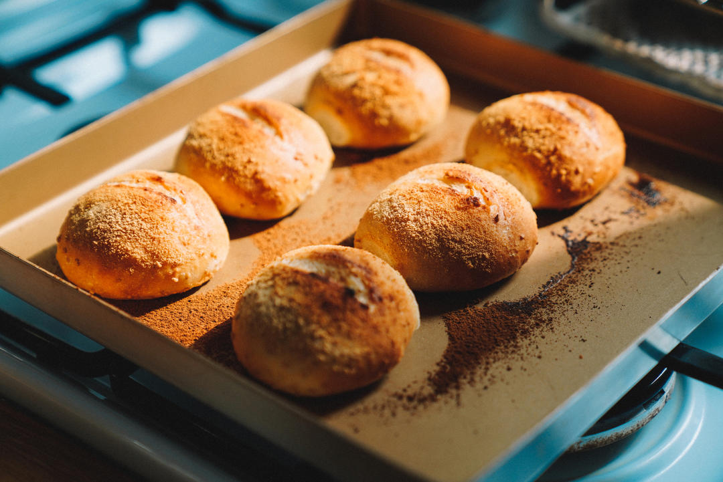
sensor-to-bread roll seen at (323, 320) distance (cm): 42.1
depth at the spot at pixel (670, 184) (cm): 55.9
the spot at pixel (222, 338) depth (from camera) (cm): 46.1
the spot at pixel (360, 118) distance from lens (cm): 57.4
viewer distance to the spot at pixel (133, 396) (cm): 42.0
